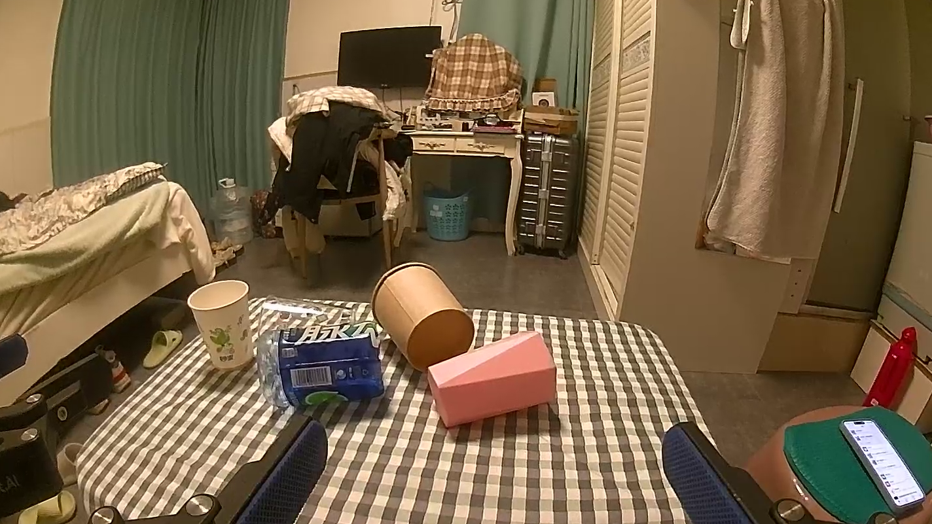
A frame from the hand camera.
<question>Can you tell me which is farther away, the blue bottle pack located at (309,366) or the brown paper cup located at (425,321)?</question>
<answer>The brown paper cup</answer>
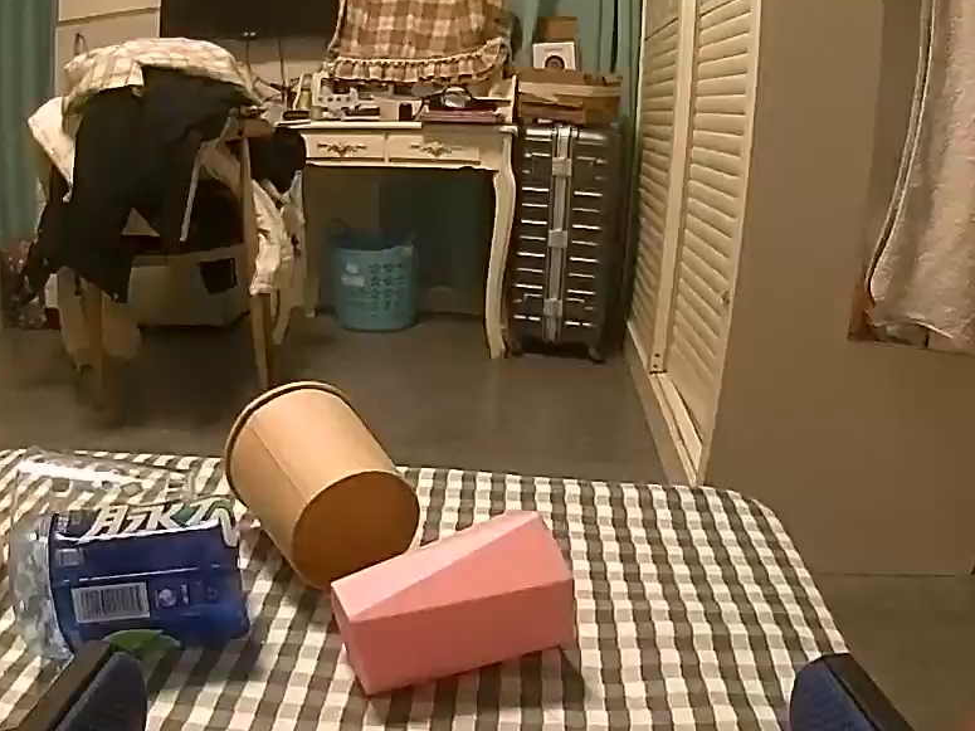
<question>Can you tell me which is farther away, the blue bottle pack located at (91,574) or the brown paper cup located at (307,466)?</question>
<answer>The brown paper cup</answer>
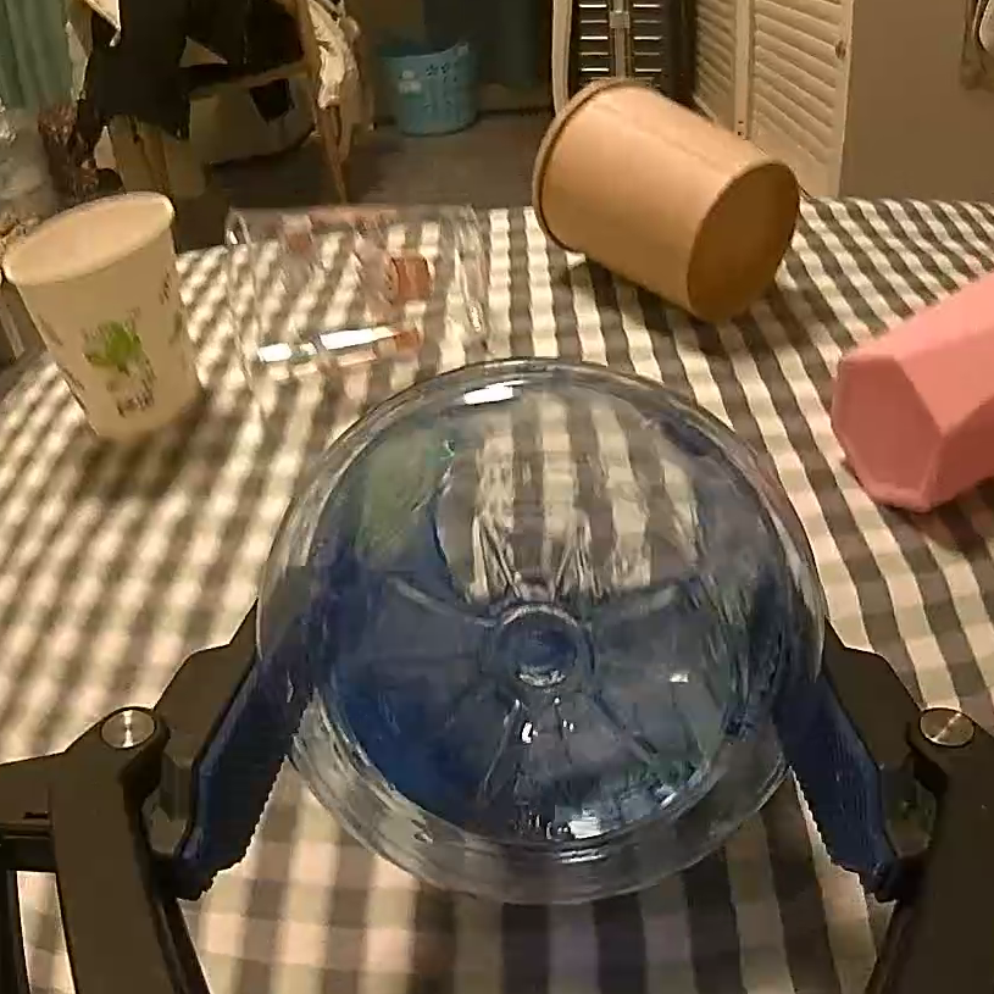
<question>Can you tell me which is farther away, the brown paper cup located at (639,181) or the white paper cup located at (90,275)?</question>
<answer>The brown paper cup</answer>
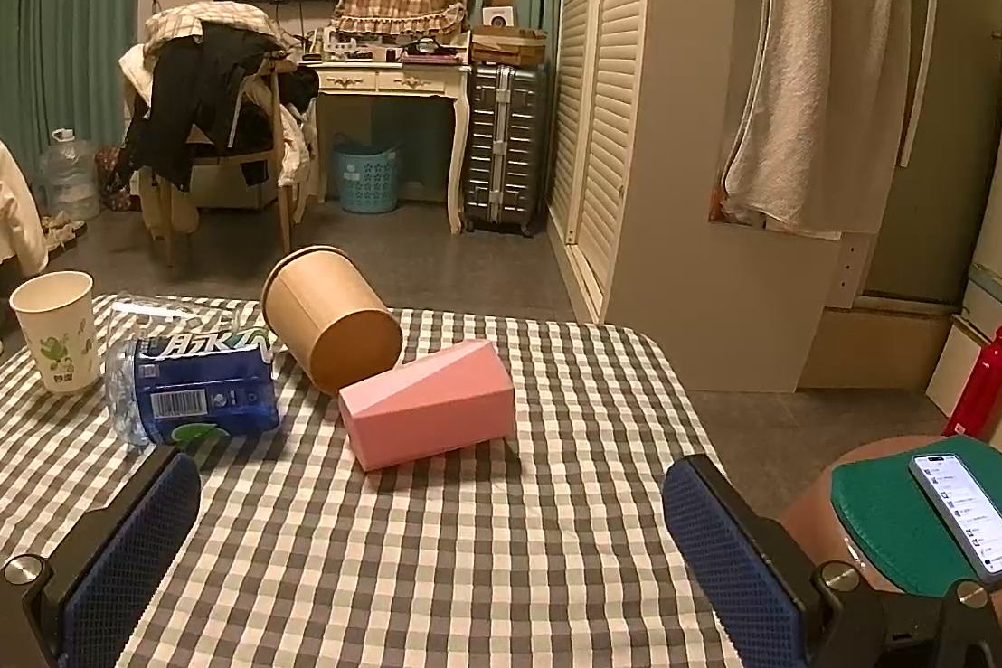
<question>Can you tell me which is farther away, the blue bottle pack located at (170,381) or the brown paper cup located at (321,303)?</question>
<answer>The brown paper cup</answer>
